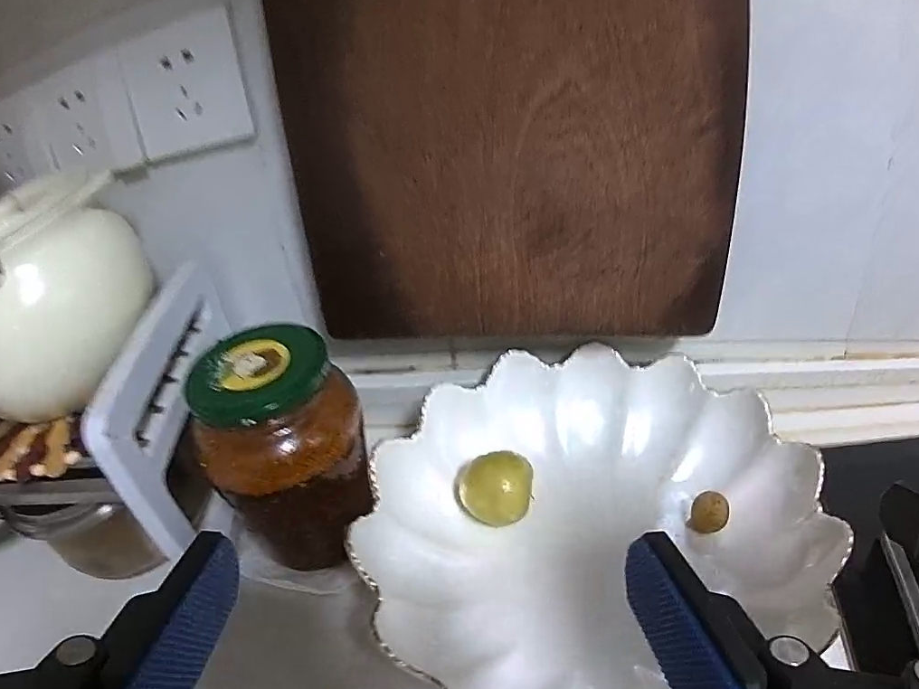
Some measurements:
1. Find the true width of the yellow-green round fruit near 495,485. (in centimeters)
about 4.6 cm
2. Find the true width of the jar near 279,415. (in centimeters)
about 9.2 cm
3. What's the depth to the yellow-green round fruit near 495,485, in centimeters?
about 33.2 cm
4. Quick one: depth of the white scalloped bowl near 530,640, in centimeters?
about 28.9 cm
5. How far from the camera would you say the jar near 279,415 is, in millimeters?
about 269 mm
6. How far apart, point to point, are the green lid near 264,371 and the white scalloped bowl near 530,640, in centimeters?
about 20.9 cm
